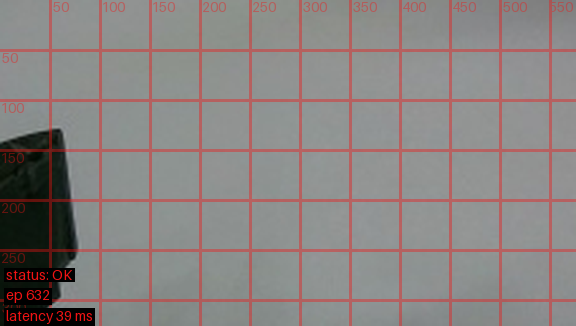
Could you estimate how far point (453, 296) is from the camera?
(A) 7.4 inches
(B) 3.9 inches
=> A
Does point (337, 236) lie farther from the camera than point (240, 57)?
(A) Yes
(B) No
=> B
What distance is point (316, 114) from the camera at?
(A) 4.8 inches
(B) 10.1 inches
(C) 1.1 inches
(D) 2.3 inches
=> B
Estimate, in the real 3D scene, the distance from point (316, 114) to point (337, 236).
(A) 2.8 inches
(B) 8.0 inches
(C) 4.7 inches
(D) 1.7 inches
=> A
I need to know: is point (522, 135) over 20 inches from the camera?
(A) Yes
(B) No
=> B
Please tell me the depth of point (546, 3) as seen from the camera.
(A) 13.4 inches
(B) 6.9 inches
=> A
